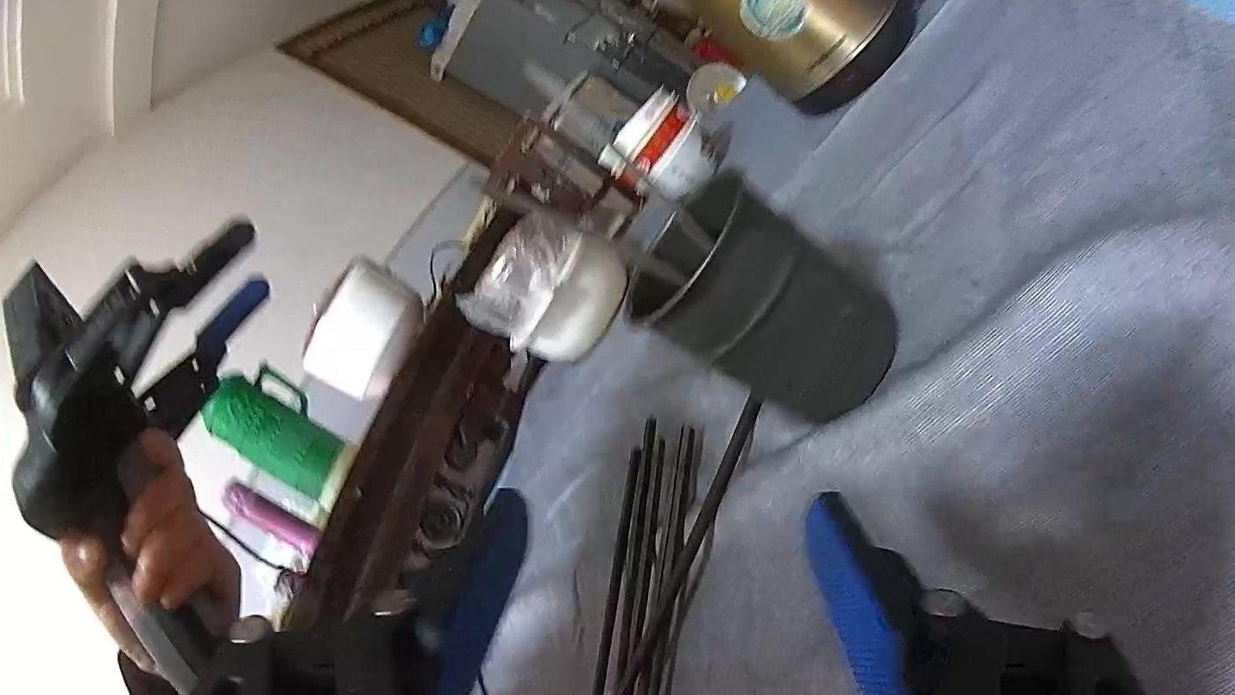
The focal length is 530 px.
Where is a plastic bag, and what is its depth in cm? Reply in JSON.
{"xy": [531, 263], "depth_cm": 58.9}
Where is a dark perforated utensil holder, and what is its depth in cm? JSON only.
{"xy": [765, 310], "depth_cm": 19.8}
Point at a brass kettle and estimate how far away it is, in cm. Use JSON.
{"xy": [814, 14], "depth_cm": 33.6}
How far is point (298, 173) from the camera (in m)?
1.824
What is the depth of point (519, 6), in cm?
238.3
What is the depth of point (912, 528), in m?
0.169
